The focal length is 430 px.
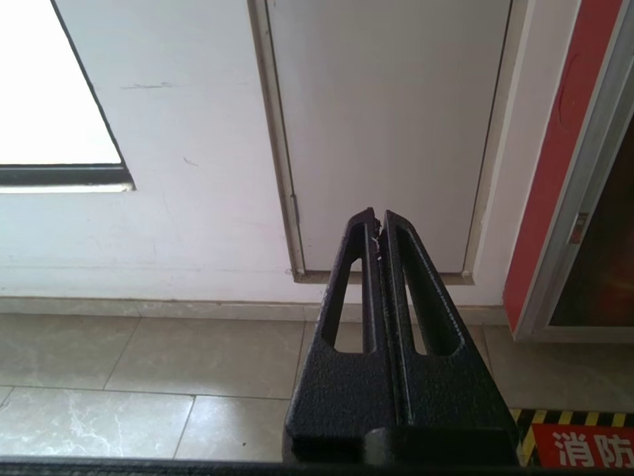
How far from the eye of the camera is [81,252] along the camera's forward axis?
4.608 ft

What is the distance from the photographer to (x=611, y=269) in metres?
0.977

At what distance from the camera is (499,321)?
1.366 meters

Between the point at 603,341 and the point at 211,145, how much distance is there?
1.164 m

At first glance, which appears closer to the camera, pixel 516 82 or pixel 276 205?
pixel 516 82

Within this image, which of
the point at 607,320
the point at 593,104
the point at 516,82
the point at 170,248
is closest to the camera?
the point at 593,104

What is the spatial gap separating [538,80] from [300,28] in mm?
520

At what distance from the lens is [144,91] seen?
3.400 ft

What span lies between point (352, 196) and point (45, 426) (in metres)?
1.123

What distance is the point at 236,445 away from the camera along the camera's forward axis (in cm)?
119.0

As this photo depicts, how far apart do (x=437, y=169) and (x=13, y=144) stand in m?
1.183

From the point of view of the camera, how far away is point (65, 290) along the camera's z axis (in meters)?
1.534

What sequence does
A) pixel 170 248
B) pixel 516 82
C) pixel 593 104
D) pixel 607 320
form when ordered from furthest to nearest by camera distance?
pixel 170 248 → pixel 607 320 → pixel 516 82 → pixel 593 104

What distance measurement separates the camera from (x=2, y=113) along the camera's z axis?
1212mm

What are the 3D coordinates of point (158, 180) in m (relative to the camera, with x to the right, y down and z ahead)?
(-0.422, -0.156, 1.191)

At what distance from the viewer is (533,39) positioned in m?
0.856

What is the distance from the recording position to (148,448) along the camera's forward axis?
47.76 inches

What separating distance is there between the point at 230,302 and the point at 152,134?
1.995 feet

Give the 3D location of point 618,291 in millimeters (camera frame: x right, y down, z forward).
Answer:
(740, 130, 1017)

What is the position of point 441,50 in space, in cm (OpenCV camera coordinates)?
(27.0, -40.5, 92.4)

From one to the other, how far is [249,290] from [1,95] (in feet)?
2.785

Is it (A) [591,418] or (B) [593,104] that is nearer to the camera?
(B) [593,104]

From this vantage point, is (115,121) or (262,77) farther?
(115,121)
